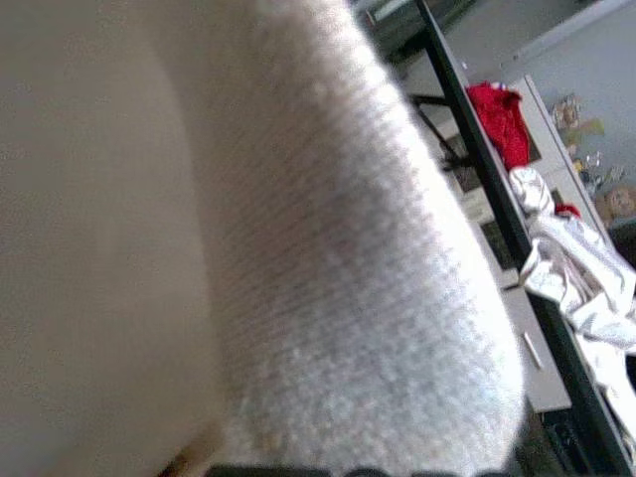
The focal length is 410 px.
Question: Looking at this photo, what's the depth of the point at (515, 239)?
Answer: 677mm

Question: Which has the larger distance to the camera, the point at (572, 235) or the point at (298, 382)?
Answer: the point at (572, 235)

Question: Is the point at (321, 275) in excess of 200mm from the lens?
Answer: no

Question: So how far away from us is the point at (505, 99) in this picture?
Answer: 861mm

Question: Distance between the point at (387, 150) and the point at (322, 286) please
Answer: 31mm

